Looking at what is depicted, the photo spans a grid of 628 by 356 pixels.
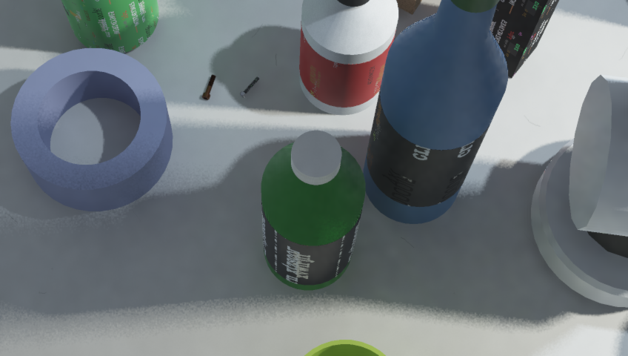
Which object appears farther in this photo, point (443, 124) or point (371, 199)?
point (371, 199)

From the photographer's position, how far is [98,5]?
782mm

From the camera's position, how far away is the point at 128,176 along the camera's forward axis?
774mm

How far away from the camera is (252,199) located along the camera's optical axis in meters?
0.821

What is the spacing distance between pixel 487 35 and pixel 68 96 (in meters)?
0.365

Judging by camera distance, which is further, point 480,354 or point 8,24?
point 8,24

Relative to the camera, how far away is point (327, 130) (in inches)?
33.20

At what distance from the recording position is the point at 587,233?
0.783 meters

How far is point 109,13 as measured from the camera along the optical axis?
2.609ft

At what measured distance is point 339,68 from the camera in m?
0.773

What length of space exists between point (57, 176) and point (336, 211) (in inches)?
8.95

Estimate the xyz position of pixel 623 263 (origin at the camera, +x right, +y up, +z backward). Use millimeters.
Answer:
(225, -62, -776)

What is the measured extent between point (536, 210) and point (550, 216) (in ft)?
0.056

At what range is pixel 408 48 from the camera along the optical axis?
24.92 inches

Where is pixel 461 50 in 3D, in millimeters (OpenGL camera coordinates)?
(82, 72, -599)

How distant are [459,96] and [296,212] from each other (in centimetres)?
12.4

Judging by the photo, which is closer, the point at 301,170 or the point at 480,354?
the point at 301,170
